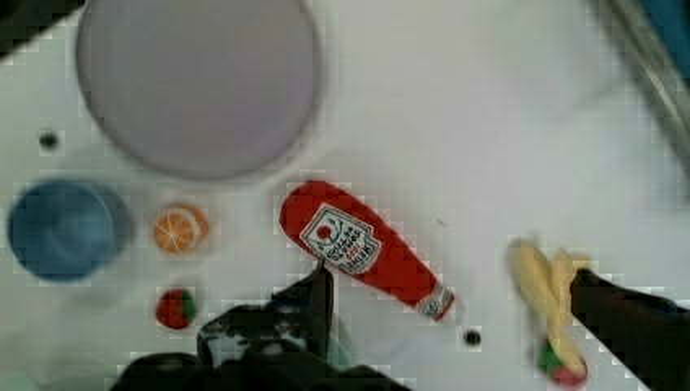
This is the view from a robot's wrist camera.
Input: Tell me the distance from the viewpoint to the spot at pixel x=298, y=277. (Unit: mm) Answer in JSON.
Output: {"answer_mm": 517}
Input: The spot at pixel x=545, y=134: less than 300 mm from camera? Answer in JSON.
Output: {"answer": false}
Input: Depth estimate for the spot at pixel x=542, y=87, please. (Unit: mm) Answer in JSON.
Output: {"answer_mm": 530}
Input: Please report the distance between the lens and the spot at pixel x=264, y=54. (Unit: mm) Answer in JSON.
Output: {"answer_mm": 499}
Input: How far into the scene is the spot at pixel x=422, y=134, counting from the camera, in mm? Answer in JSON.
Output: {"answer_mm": 522}
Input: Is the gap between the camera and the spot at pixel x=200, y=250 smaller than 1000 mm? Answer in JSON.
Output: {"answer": true}
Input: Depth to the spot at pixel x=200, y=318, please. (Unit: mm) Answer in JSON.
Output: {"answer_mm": 512}
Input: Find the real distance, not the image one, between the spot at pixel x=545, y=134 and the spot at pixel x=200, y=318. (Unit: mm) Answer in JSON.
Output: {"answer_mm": 403}
